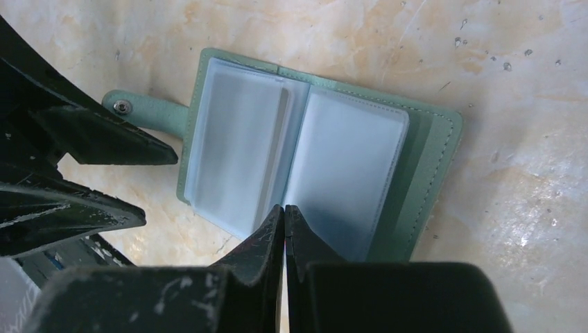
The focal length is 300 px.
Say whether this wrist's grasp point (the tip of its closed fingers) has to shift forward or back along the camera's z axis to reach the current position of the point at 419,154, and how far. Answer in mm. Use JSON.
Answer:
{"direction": "back", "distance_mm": 19}

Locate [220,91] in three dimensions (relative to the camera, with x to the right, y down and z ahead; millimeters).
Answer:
(-43, -44, 174)

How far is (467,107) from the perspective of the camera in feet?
0.405

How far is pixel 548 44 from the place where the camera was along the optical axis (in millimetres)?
108

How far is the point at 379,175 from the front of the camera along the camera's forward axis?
130 millimetres

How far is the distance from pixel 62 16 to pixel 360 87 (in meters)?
0.289

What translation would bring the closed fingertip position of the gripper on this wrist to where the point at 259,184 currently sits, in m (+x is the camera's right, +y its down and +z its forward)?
(-0.015, -0.011, 0.016)

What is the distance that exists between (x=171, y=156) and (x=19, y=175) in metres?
0.076

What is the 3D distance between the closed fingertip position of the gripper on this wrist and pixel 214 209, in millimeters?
60

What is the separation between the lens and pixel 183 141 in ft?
0.670

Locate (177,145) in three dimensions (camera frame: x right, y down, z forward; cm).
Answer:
(-8.4, -1.7, 21.3)

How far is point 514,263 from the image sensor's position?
12.2 centimetres

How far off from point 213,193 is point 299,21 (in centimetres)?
11.0

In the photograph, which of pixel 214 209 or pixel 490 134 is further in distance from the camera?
pixel 214 209

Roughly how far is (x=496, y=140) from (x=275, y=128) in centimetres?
9.8

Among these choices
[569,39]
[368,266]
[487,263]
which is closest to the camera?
[368,266]

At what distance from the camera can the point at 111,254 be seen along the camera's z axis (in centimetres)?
27.3

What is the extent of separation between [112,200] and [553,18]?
20.6 cm

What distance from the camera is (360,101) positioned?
0.133 m

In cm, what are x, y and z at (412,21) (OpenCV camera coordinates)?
(5.2, -6.4, 12.9)

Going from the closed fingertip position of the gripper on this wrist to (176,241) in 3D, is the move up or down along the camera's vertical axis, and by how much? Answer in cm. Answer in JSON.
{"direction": "down", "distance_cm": 3.4}

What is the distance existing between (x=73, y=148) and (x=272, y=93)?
0.468 feet

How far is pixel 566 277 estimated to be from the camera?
114 mm

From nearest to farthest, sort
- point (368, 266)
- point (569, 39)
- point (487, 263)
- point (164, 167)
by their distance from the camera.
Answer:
point (368, 266)
point (569, 39)
point (487, 263)
point (164, 167)

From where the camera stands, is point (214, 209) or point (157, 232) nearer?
point (214, 209)

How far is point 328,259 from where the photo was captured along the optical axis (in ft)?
0.268
